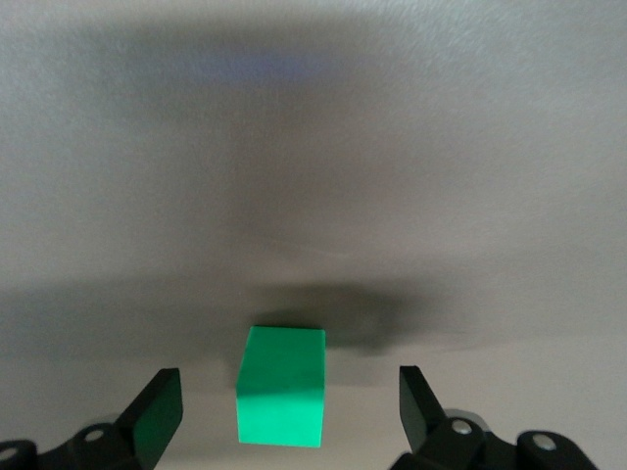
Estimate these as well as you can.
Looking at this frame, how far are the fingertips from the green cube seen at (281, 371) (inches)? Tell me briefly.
Right now, the green cube seen at (281, 371) is 0.4 in from the gripper tips.

